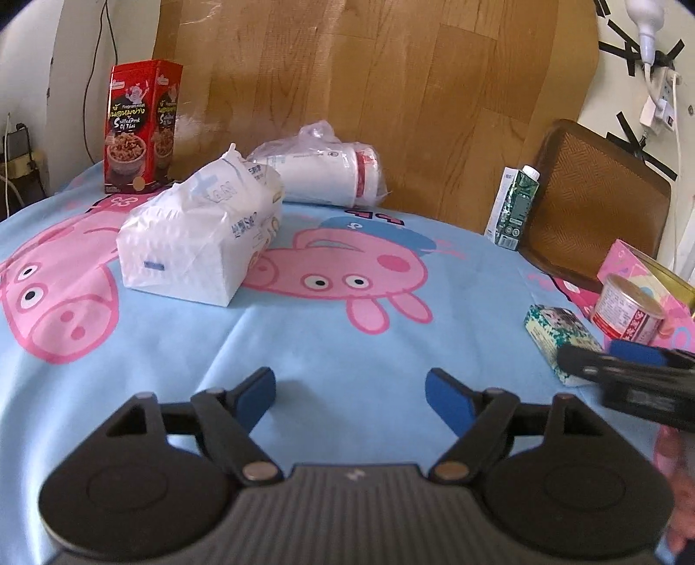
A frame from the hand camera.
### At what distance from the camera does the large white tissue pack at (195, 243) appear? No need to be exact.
Around 7 inches

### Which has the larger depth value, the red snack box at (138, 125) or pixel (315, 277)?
The red snack box at (138, 125)

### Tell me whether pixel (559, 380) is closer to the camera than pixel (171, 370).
No

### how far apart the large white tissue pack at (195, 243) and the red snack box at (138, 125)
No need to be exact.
Around 12 inches

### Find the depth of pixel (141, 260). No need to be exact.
Around 7 inches

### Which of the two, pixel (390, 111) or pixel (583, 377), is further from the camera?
Pixel (390, 111)

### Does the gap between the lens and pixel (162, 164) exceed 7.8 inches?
Yes

